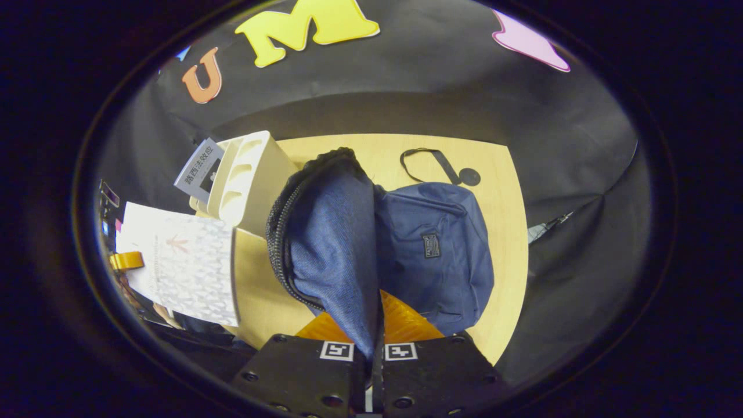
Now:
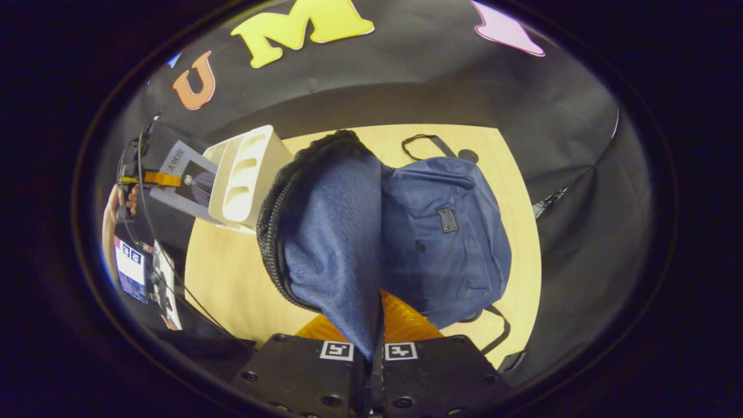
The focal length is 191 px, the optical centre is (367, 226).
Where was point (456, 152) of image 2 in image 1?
[457, 171]
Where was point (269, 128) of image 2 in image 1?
[266, 134]
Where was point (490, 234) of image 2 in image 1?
[472, 264]
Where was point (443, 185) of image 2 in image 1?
[433, 211]
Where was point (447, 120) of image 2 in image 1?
[454, 134]
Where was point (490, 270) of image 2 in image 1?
[467, 298]
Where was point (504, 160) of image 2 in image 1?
[507, 182]
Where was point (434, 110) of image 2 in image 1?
[440, 122]
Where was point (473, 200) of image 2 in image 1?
[461, 228]
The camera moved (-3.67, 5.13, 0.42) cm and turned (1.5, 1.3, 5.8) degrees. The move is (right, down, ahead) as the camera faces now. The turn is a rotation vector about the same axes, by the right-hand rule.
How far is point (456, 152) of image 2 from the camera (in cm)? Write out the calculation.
Same point in image 1: (457, 171)
Lens distortion: too large to triangulate
Depth ≈ 44.4 cm
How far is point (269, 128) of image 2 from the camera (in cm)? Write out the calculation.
Same point in image 1: (266, 134)
Lens distortion: too large to triangulate
Depth ≈ 34.6 cm
